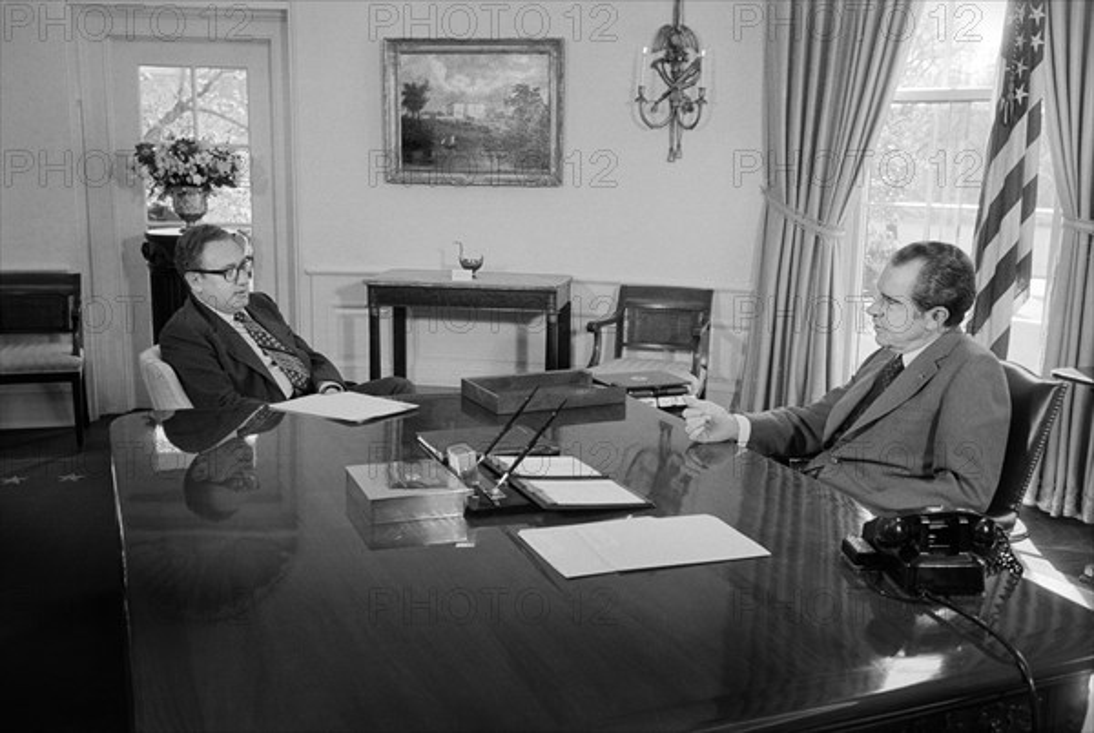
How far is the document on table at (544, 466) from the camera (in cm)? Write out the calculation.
Opposite edges: (490, 466), (592, 466)
Actual size parallel to the image plane ~ 22.4 cm
Size in the image = 592 - 490 = 102 px
Focal length ~ 1070 px
Depth = focal length * actual size / size in the image = 1070 * 22.4 / 102 = 235.0 cm
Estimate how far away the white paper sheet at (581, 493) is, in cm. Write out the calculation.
Opposite edges: (515, 484), (648, 502)
Actual size parallel to the image plane ~ 27.2 cm
Size in the image = sqrt((648 - 515)**2 + (502 - 484)**2) = 134 px
Depth = focal length * actual size / size in the image = 1070 * 27.2 / 134 = 217.2 cm
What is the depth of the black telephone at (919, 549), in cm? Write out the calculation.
Opposite edges: (847, 559), (1011, 551)
Actual size parallel to the image plane ~ 26.5 cm
Size in the image = sqrt((1011 - 847)**2 + (559 - 551)**2) = 164 px
Depth = focal length * actual size / size in the image = 1070 * 26.5 / 164 = 172.9 cm
